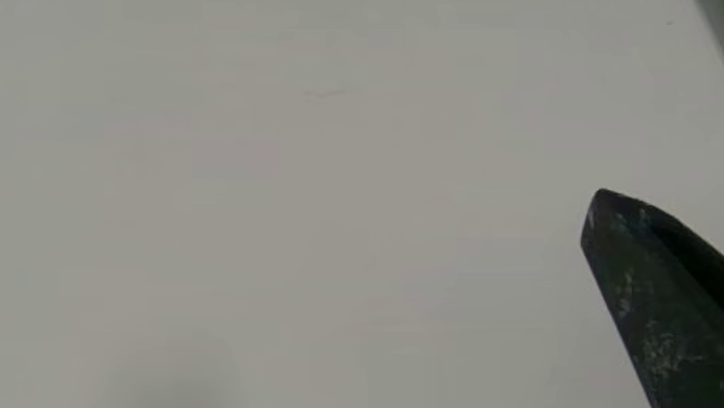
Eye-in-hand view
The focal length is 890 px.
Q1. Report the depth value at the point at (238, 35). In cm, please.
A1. 32.9 cm

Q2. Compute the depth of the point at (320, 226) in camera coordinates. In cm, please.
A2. 28.4 cm

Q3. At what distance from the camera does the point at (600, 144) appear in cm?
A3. 31.4 cm

